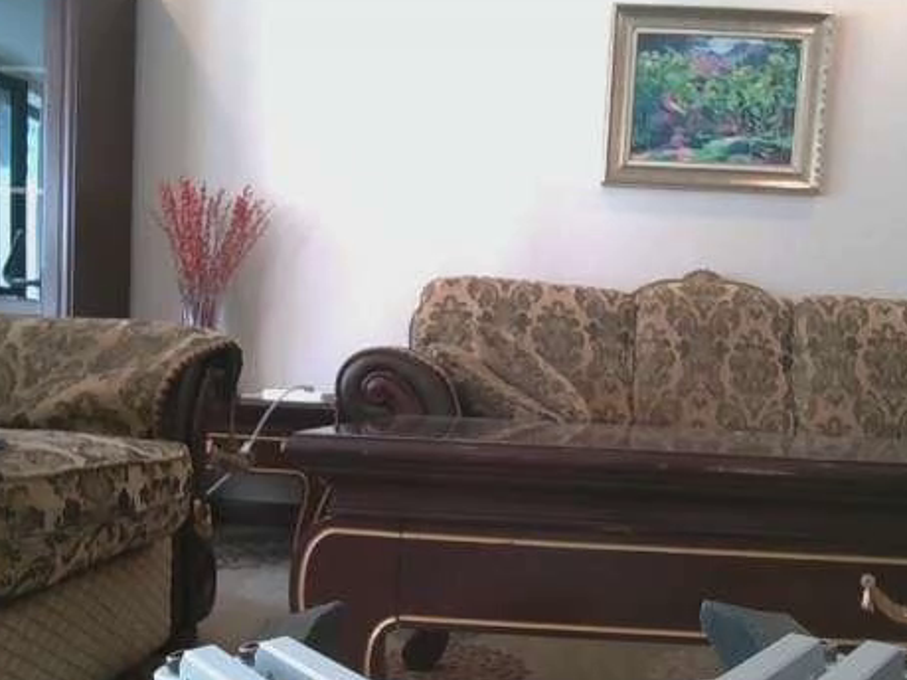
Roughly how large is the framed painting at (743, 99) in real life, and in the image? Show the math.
Real size ≈ 76.8 cm
Edges: (611, 93), (824, 103)
Size in pixels = sqrt((824 - 611)^2 + (103 - 93)^2) = 213 px
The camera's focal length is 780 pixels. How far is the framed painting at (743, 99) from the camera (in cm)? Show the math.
Depth = focal length * real size / size in pixels = 780 * 76.8 / 213 = 281.2 cm
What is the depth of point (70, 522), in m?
1.02
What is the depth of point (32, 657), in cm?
105.4
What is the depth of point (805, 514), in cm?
81.1
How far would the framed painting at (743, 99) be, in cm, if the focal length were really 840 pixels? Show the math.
Depth = focal length * real size / size in pixels = 840 * 76.8 / 213 = 302.9 cm
